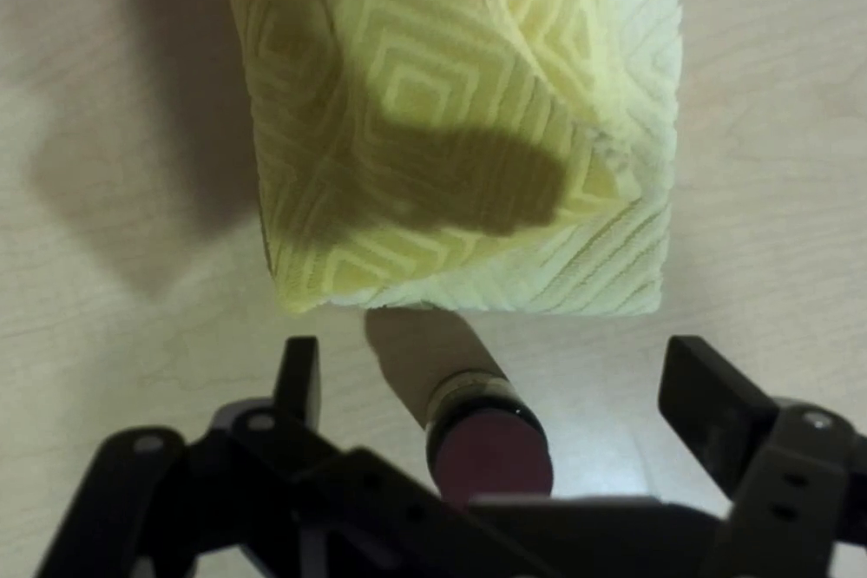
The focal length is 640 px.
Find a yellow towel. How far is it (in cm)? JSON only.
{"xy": [465, 105], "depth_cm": 24.5}
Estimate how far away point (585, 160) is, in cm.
23.9
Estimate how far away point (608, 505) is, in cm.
9.6
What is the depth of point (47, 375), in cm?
32.4
